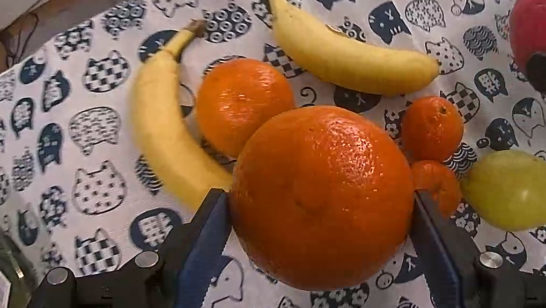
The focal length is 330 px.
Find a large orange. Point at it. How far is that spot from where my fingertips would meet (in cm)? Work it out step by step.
Where the fingertips would meet: pixel (315, 194), depth ≈ 13.1 cm
Large orange: pixel (323, 185), depth ≈ 9.4 cm
Forward = object depth − fingertip depth = 9.4 − 13.1 = -3.7 cm
Right of the fingertips ≈ 0.2 cm
Down from the fingertips ≈ -1.2 cm
Distance = √(forward² + right² + down²) = √((-3.7)² + 0.2² + (-1.2)²) = 3.9 cm
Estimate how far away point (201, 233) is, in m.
0.086
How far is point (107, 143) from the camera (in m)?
0.204
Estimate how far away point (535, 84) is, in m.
0.120
